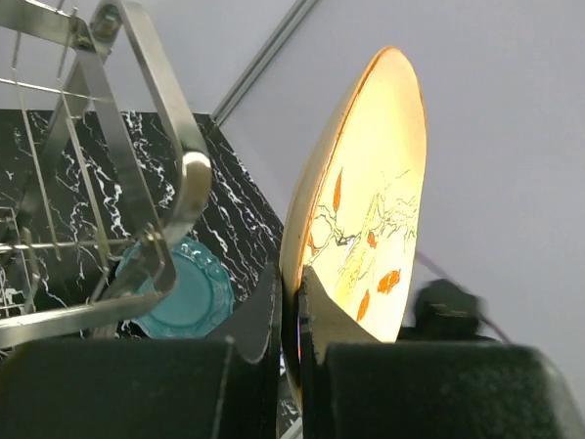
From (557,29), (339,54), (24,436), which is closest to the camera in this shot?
(24,436)

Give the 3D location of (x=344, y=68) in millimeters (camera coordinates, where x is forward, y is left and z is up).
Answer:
(815, -112, 323)

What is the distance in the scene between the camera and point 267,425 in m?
0.063

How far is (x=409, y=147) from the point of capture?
247 millimetres

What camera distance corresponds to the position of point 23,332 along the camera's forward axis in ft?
0.576

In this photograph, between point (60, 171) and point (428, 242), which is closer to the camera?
point (60, 171)

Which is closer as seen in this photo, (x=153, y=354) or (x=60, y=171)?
(x=153, y=354)

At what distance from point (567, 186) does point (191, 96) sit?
0.797 metres

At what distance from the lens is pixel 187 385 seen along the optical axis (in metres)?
0.032

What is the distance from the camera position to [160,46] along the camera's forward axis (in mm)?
275

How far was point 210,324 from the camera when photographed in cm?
64.9

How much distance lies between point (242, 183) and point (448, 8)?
56.4 centimetres

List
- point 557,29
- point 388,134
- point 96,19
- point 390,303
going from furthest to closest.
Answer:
point 557,29 > point 96,19 > point 390,303 > point 388,134

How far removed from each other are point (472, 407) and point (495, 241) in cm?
78.3

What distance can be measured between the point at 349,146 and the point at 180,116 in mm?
118

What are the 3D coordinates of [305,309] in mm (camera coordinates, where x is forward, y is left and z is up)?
(95, -3, -22)

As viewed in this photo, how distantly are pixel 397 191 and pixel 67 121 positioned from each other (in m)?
0.291

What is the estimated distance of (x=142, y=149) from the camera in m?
0.786

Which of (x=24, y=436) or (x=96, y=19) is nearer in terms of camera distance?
(x=24, y=436)

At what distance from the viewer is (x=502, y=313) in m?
0.734

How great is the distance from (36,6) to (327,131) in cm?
28.7

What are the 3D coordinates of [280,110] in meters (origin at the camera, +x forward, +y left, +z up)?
(0.925, 0.029, 0.263)

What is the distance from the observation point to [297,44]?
86.3cm
